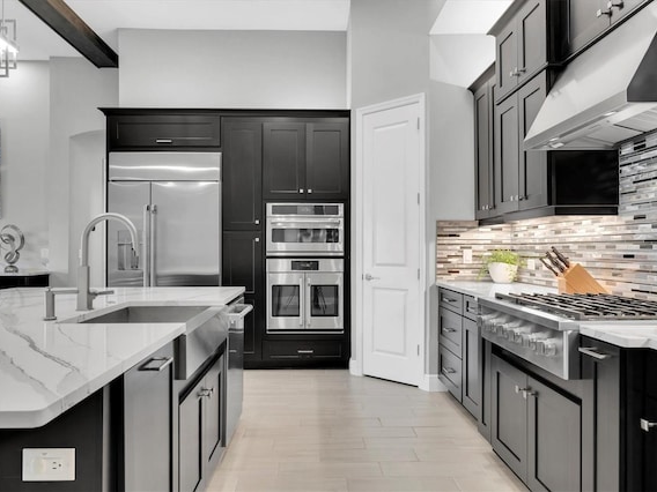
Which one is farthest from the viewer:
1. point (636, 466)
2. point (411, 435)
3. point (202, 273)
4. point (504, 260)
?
point (202, 273)

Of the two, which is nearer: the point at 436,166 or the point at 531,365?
the point at 531,365

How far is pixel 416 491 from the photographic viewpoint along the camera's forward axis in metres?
2.60

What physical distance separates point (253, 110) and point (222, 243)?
1373 mm

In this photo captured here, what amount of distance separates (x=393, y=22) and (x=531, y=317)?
3.36 metres

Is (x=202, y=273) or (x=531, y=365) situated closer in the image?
(x=531, y=365)

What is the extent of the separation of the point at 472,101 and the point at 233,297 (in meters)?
2.75

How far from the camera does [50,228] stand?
612 centimetres

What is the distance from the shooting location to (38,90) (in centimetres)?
631

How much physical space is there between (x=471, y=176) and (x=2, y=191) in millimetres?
5434

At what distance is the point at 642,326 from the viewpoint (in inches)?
75.4

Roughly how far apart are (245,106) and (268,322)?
7.75 feet

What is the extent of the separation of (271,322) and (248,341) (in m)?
0.29

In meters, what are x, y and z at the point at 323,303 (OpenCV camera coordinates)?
(-0.05, 0.57, 5.23)

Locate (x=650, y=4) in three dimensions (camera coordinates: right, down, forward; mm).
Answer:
(1280, -963, 2095)

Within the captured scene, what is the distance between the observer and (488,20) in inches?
165

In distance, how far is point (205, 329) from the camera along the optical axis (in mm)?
2356

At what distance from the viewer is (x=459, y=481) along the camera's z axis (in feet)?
8.90

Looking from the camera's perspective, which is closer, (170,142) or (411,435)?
(411,435)

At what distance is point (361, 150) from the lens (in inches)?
193

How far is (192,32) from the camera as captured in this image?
5.70 m

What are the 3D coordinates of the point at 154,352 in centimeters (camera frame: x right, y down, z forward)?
(-56, 34, 168)

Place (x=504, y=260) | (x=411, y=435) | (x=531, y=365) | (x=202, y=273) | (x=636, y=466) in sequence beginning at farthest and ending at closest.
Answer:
(x=202, y=273) > (x=504, y=260) > (x=411, y=435) > (x=531, y=365) > (x=636, y=466)
